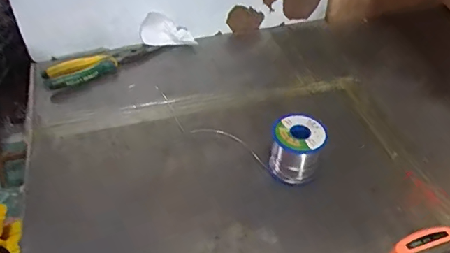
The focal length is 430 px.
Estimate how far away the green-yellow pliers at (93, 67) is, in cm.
69.3
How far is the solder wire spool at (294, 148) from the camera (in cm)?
53.4
